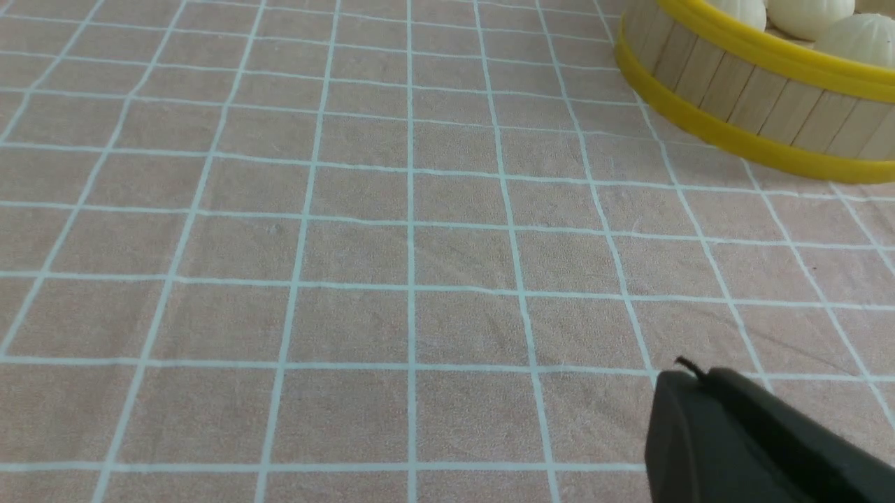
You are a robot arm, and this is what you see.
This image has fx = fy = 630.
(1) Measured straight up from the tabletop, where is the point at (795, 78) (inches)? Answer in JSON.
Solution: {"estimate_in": 2.0}
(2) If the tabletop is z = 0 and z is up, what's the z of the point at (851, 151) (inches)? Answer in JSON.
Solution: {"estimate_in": 0.8}
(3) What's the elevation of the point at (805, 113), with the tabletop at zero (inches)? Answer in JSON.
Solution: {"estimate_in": 1.4}
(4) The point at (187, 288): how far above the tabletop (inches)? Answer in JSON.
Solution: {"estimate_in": 0.0}
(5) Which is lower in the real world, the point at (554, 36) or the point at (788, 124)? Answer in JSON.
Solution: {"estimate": "point at (554, 36)"}
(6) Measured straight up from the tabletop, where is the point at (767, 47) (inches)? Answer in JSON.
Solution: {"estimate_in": 2.4}
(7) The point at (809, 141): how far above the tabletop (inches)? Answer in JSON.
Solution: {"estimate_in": 0.8}
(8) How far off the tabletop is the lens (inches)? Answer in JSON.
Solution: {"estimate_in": 8.0}
